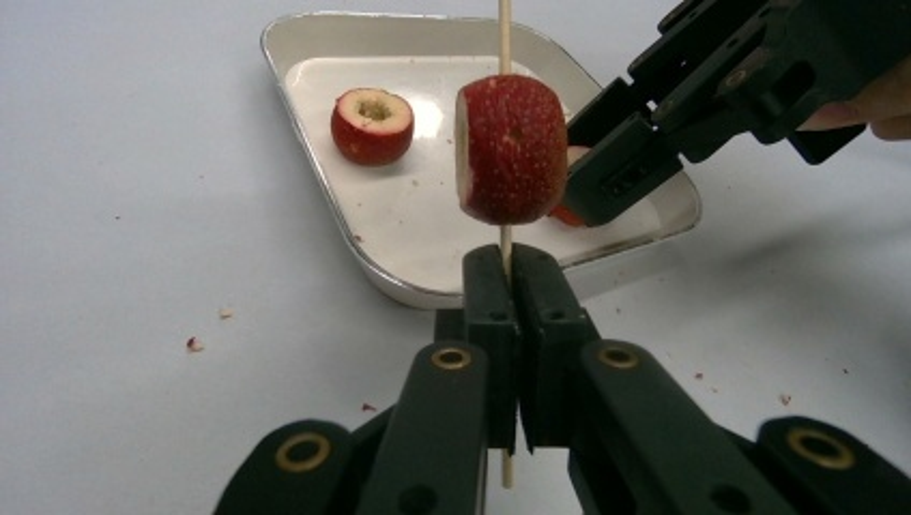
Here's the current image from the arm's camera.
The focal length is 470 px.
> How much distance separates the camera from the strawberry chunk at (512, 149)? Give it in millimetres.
approximately 78 mm
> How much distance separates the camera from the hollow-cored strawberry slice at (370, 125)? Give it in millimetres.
approximately 159 mm
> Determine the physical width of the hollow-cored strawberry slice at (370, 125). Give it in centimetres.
approximately 2.8 cm
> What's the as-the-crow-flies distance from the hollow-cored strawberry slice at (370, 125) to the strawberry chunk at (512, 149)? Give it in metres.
approximately 0.093 m
